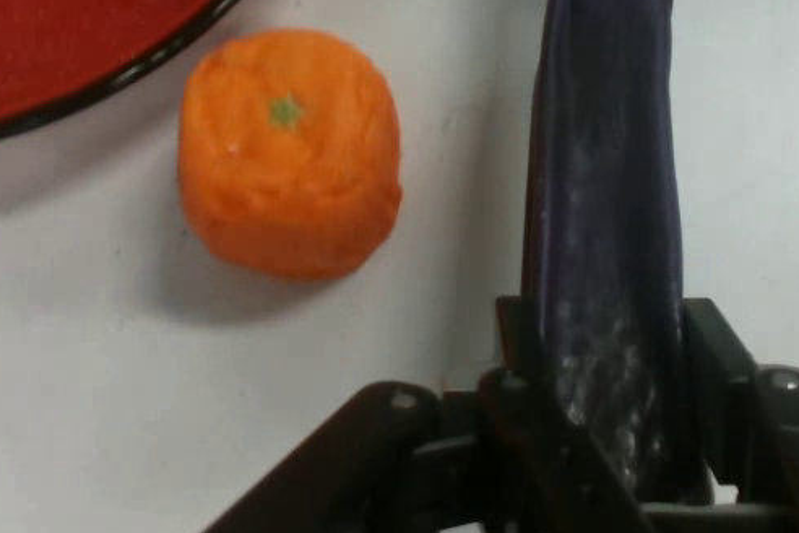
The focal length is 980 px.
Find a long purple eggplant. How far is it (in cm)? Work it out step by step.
Position in the image: (603, 225)
Endpoints: (532, 148), (672, 142)
Span in pixels = √((672 − 532)² + (148 − 142)²) = 140 px
Actual span ≈ 2.7 cm
Depth = focal length × actual span ÷ span in pixels = 980 × 2.7 ÷ 140 = 18.9 cm
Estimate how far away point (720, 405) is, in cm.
14.9
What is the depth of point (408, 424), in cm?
12.8
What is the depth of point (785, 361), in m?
0.258
